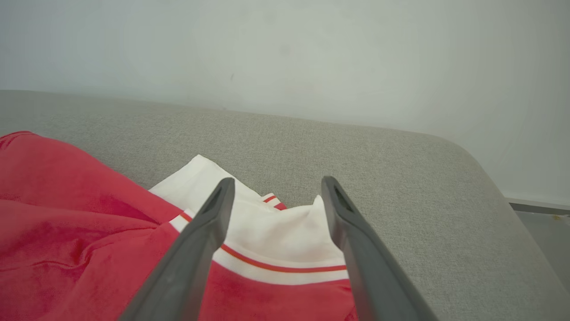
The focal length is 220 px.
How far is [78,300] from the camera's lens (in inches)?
5.74

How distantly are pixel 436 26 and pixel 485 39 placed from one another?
0.10 meters

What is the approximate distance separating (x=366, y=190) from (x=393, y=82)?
330mm

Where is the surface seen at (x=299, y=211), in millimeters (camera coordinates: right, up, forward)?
(12, -29, 185)

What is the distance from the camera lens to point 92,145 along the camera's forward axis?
0.29 meters

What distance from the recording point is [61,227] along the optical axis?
0.17 m

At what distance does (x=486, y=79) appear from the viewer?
45.2cm

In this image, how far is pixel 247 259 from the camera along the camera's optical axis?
16.3cm

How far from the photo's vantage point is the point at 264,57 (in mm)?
468

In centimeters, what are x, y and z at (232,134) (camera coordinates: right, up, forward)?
(-8.2, 6.6, 33.7)

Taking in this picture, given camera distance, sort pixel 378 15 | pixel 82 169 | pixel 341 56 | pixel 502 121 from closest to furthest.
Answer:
pixel 82 169
pixel 378 15
pixel 341 56
pixel 502 121

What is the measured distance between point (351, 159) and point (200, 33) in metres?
0.41

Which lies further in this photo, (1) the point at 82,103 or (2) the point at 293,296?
(1) the point at 82,103

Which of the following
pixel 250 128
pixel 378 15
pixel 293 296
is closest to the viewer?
pixel 293 296

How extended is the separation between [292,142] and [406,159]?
0.18 metres

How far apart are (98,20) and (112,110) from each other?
0.26m

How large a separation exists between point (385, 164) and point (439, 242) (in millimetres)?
126

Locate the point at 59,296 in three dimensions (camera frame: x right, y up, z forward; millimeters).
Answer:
(-164, -86, 148)

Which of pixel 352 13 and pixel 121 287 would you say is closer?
pixel 121 287

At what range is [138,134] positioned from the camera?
316 mm

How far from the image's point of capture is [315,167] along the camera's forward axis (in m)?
0.30

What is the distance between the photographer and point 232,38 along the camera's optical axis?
448mm

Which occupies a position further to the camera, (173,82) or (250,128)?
(173,82)
